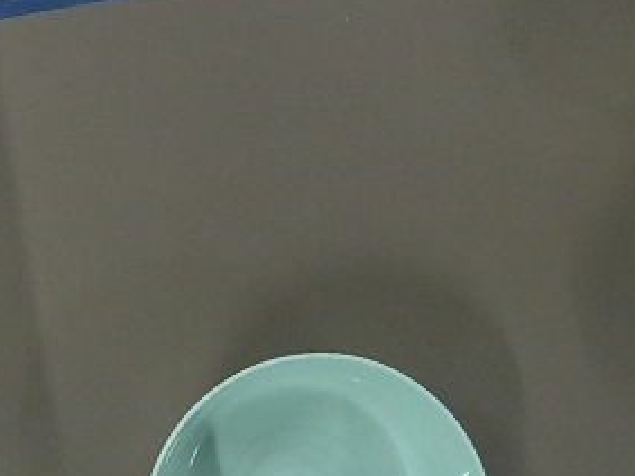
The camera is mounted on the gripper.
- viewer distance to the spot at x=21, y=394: 374 millimetres
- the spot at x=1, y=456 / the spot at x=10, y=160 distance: 108 millimetres
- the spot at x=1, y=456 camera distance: 372 millimetres
